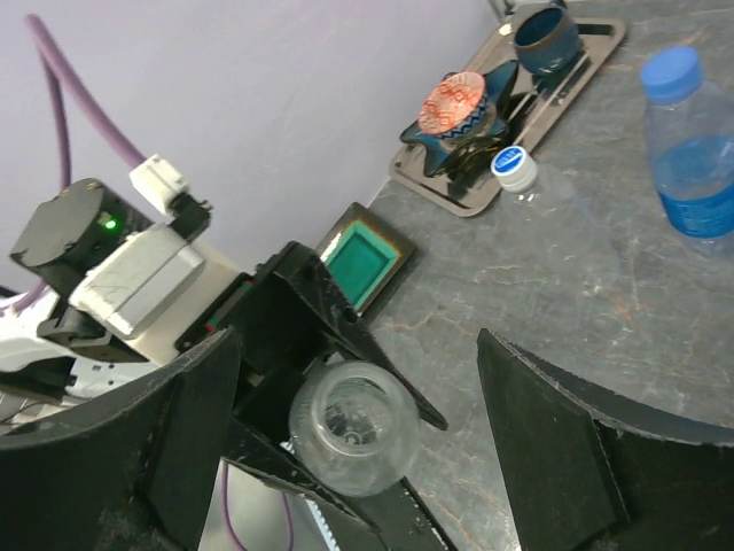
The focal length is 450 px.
L/R of the very short bottle at x=544, y=212 w.r.t. gripper ... right
the cap at x=671, y=75 lateral position vs fingertips ... right: 20 cm
the blue-labelled bottle at x=689, y=114 along-axis offset from the jaw tips ... 20 cm
TCP to the cap at x=671, y=75 along tool axis ... 21 cm
end effector to the very short bottle at x=544, y=212 axial ... 21 cm
